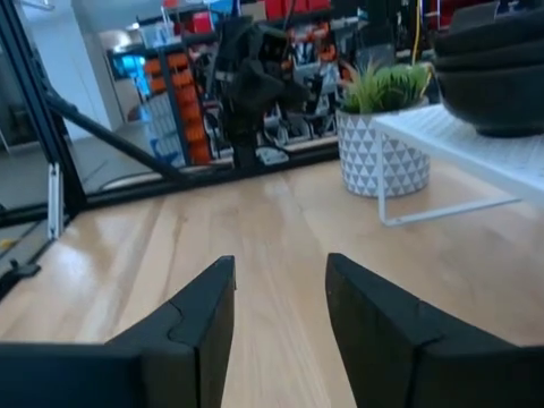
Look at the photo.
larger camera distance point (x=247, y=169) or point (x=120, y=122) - point (x=120, y=122)
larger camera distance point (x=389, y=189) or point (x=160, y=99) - point (x=160, y=99)
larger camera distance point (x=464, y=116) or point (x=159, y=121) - point (x=159, y=121)
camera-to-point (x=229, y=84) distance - 54 cm
